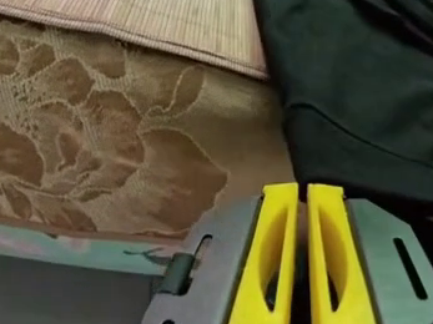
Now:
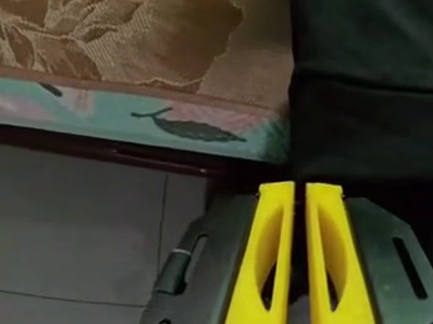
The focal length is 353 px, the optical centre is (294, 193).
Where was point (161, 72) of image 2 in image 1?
[153, 224]
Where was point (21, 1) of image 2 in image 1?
[17, 163]
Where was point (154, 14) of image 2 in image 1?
[146, 180]
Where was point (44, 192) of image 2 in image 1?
[31, 296]
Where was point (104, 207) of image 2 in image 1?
[90, 311]
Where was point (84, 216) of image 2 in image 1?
[71, 320]
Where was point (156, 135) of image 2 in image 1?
[147, 266]
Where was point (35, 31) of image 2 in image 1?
[32, 189]
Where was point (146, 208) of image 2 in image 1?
[132, 311]
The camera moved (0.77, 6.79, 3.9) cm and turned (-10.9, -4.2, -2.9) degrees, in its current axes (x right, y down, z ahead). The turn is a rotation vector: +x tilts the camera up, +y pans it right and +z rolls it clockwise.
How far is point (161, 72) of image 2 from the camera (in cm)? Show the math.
In image 1: (153, 224)
Lens distortion: too large to triangulate
Depth by eye ≈ 28.1 cm
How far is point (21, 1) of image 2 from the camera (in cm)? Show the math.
In image 1: (17, 163)
Lens distortion: too large to triangulate
Depth by eye ≈ 19.9 cm
